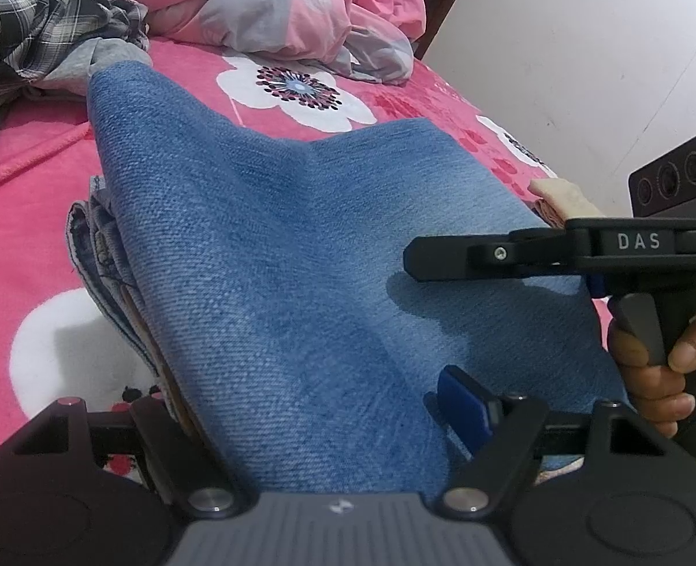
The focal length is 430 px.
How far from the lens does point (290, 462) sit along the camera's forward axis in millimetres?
73

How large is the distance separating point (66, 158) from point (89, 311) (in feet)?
0.530

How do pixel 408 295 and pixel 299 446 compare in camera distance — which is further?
pixel 408 295

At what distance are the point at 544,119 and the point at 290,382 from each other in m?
1.808

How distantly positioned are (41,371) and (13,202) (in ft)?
0.458

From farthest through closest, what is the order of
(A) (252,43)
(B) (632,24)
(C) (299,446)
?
(B) (632,24) → (A) (252,43) → (C) (299,446)

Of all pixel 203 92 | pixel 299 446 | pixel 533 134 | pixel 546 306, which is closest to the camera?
pixel 299 446

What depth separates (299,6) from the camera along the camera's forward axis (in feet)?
1.810

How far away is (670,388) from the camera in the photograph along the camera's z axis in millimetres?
175

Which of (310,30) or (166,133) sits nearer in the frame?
(166,133)

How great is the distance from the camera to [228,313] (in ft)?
0.267

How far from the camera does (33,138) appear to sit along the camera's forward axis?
0.892 ft

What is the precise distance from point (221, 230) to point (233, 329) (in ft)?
0.078

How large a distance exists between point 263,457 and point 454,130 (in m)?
0.807

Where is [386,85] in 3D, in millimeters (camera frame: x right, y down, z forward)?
(82, -409, 801)

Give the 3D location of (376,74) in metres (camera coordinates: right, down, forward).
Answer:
(0.059, -0.415, 0.767)

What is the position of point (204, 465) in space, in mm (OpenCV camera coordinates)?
(-26, 34, 69)

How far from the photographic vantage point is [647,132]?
1170 mm

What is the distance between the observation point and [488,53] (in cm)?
170.1

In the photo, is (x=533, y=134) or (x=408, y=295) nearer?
(x=408, y=295)

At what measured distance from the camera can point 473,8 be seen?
172.2 cm

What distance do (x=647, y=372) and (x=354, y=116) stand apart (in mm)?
530

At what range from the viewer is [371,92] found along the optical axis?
0.719m
